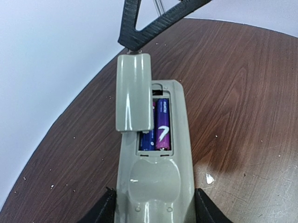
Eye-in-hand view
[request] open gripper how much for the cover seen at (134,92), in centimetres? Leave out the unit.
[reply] 2.3
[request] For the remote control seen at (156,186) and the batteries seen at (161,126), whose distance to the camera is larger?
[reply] batteries
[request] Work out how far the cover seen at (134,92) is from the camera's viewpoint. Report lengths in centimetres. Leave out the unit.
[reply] 9.7
